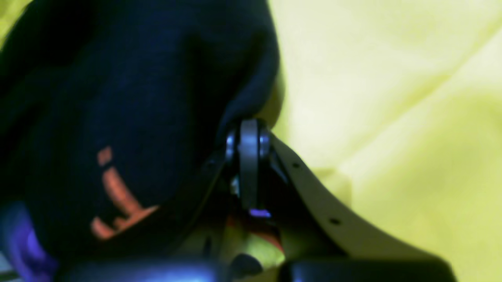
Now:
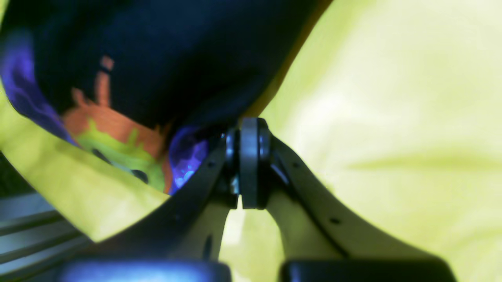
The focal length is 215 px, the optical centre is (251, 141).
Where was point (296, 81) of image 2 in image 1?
hidden
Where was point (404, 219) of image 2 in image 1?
out of view
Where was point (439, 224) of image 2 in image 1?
out of view
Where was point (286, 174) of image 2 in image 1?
on the gripper
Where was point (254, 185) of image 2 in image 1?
on the gripper
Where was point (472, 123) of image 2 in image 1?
out of view
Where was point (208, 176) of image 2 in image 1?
on the gripper
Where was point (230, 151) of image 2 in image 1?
on the gripper
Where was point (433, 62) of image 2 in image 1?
out of view
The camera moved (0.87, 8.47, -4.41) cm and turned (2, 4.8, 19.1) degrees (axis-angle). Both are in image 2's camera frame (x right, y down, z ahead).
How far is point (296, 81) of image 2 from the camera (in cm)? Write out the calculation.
Match in image 1: hidden, so can't triangulate
Depth by eye ≈ 16.3 cm
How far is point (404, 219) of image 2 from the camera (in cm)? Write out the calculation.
Match in image 1: out of view, so can't triangulate
Depth by eye ≈ 14.8 cm
